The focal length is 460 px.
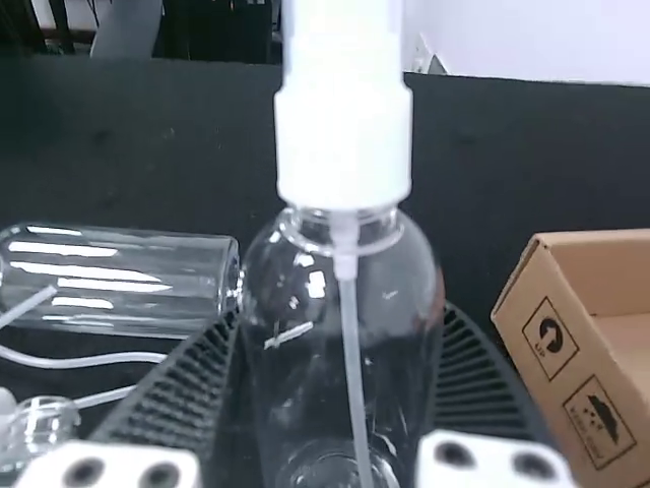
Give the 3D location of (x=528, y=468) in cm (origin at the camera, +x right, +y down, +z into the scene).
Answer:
(3.5, 3.8, 7.6)

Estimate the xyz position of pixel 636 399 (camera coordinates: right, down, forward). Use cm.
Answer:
(8.7, 4.4, 12.7)

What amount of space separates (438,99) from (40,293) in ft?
0.84

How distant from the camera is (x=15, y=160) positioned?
247 mm

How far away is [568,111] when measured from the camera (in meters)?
0.31

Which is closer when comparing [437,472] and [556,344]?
[437,472]

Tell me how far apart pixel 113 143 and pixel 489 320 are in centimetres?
21.7

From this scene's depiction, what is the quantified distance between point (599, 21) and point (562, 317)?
2.167ft

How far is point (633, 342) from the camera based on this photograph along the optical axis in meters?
0.19

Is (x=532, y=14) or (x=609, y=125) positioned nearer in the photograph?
(x=609, y=125)

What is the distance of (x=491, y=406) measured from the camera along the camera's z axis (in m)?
0.09

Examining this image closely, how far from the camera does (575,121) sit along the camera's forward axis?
0.979 feet

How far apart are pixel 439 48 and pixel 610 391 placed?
46.77 inches

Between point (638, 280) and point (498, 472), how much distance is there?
144 mm

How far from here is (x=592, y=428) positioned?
0.468 feet

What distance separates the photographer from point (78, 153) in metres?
0.25

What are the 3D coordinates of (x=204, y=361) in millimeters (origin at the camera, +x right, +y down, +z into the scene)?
(-26, 27, 105)

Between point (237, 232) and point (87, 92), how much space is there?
0.510 ft

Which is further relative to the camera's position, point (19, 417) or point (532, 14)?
point (532, 14)

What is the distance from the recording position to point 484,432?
8.4 centimetres

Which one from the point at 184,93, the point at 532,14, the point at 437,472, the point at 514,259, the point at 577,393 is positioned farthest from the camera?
the point at 532,14

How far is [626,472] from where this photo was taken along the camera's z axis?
0.13 metres

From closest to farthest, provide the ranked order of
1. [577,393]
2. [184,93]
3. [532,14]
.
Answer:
[577,393], [184,93], [532,14]
